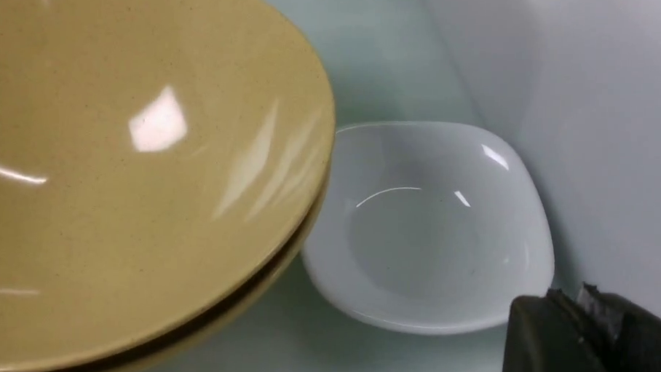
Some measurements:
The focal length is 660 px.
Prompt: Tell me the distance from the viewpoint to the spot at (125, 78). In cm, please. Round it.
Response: About 35 cm.

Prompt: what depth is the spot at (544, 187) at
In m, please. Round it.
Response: The depth is 0.37 m.

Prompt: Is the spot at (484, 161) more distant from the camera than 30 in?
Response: no

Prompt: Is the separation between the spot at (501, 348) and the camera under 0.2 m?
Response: no

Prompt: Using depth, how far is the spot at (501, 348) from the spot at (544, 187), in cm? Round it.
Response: About 10 cm.

